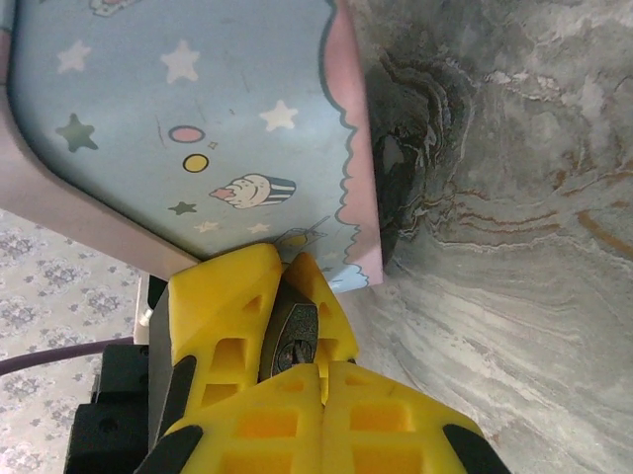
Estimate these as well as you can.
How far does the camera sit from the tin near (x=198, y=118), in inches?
Looks like 3.0 in.
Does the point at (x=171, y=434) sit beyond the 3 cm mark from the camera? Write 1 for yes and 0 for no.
1
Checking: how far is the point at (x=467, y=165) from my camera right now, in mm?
135 mm, roughly.
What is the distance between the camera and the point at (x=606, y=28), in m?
That's 0.084 m.
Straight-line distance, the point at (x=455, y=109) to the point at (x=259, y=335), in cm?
10.3 cm or so.
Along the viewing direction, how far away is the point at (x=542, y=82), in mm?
I'd estimate 101 mm.
